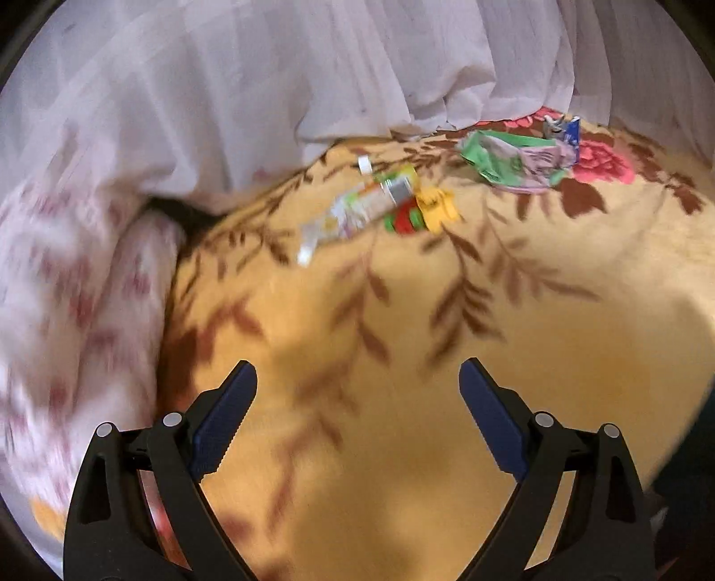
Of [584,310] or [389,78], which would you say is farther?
[389,78]

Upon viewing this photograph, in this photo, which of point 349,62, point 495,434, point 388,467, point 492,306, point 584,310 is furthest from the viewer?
point 349,62

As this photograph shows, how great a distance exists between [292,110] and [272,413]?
47.3cm

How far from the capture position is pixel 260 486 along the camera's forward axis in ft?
0.501

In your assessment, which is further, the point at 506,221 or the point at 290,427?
the point at 506,221

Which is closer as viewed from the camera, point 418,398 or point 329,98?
point 418,398

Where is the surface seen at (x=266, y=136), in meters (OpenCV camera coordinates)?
(-0.164, -0.270, 0.410)

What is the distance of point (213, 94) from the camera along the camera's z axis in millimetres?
327

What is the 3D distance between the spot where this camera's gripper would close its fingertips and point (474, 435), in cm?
8.8

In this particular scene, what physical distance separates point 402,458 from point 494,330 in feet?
0.394

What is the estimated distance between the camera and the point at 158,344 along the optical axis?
288 mm

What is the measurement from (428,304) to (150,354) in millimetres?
326

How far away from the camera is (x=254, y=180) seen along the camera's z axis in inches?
18.26

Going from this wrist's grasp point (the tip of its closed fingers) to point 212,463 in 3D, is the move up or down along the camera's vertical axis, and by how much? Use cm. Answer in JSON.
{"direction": "down", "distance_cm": 2.1}

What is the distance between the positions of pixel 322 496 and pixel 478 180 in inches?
15.87

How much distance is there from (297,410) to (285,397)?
0.021 m

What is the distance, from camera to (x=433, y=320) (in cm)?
22.9

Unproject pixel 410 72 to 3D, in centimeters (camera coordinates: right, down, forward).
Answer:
(9.8, -41.6, 39.6)

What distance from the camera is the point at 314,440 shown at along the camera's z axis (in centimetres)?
17.1

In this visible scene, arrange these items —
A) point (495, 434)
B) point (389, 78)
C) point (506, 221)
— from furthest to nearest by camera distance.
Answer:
point (389, 78), point (506, 221), point (495, 434)

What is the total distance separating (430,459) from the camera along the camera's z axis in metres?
0.138

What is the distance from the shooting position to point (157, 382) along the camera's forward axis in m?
0.266

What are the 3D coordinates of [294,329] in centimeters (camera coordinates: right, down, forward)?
(-6.3, 3.8, 26.2)

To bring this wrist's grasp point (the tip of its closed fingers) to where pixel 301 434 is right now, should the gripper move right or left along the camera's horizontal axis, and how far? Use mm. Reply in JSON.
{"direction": "left", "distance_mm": 42}

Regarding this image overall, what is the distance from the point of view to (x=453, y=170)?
0.381m

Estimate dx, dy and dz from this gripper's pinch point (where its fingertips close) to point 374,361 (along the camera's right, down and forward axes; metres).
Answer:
(0.013, 0.023, 0.089)

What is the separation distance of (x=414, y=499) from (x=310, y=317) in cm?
18.8
